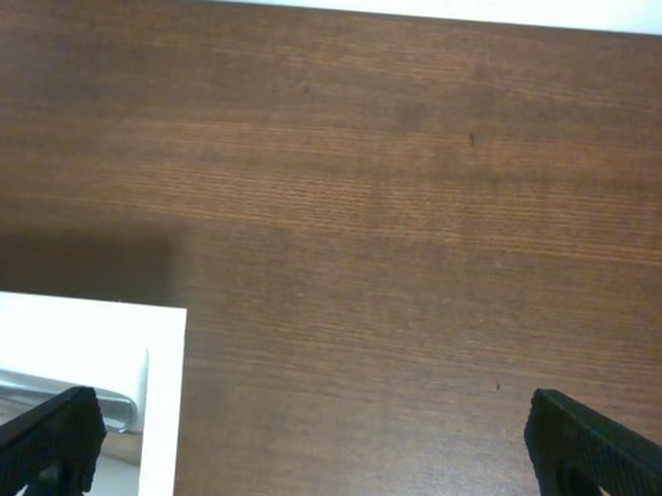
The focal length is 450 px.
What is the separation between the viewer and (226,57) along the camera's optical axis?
30.0cm

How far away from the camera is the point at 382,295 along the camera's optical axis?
11.26 inches

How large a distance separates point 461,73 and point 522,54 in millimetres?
42

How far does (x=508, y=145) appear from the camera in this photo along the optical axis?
0.294 meters

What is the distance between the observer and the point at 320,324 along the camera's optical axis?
28.5cm

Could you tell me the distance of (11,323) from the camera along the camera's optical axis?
0.782 ft

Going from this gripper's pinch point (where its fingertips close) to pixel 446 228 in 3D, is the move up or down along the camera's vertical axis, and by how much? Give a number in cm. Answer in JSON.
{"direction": "up", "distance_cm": 4.7}

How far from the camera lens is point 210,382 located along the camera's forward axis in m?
0.282

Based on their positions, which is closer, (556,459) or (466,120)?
(556,459)

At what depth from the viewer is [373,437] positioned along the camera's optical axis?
0.913 ft

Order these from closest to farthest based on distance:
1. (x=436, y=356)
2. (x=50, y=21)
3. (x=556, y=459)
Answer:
(x=556, y=459) < (x=436, y=356) < (x=50, y=21)

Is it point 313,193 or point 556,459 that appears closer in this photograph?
point 556,459

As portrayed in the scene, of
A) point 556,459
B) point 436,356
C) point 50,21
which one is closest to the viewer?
point 556,459

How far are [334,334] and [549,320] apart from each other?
13.4 centimetres

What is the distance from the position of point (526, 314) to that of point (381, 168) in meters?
0.129

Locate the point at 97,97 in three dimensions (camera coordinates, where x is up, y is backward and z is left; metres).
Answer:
(0.104, -0.298, 0.161)

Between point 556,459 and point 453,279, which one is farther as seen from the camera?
point 453,279

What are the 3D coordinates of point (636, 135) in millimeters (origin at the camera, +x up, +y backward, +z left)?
(72, -294, -195)

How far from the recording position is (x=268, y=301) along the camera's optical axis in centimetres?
28.6

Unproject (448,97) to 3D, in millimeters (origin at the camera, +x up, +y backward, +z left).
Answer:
(99, -296, -77)

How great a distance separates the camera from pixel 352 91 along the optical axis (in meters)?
0.297

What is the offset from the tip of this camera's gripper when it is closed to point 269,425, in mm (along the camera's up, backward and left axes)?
(-77, -184, 34)

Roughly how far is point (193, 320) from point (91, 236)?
0.294ft

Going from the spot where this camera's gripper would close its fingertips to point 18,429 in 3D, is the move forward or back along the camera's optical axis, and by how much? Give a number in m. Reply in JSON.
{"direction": "back", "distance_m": 0.025}

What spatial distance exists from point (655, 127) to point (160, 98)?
12.78 inches

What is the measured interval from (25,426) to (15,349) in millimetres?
262

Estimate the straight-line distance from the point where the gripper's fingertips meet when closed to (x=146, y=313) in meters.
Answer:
0.168
